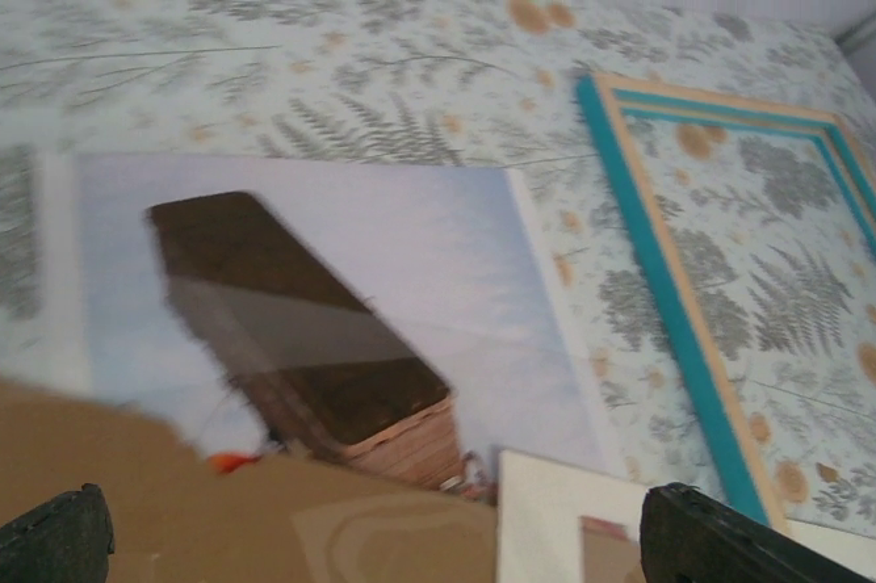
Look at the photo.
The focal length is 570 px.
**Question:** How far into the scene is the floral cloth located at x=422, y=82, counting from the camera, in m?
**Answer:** About 0.393 m.

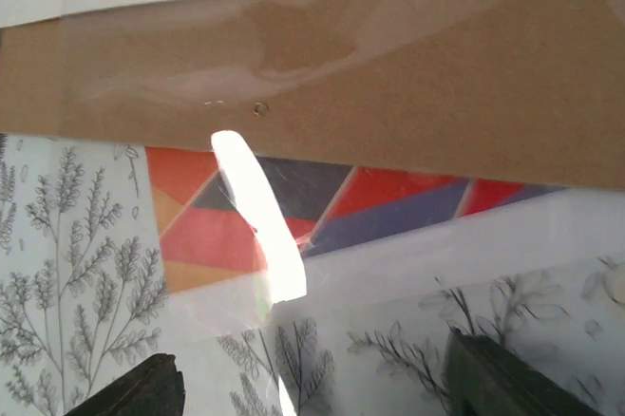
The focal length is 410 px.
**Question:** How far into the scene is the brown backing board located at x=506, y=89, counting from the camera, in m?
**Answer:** About 0.096 m.

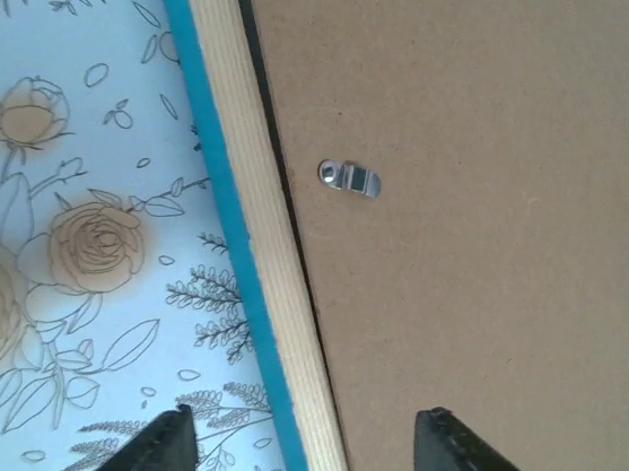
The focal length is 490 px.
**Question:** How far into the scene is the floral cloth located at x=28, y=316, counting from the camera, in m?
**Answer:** About 0.133 m.

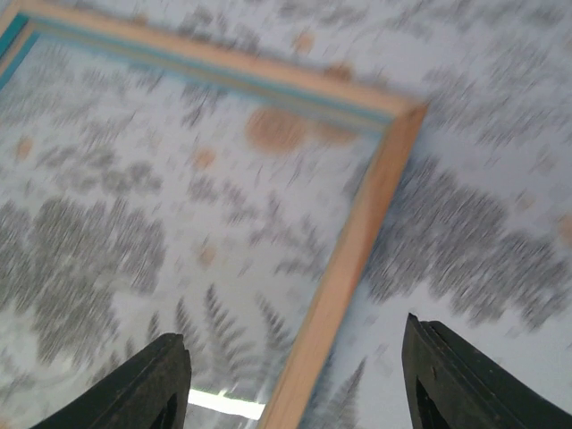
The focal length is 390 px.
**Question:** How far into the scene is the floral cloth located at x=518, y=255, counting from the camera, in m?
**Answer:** About 0.203 m.

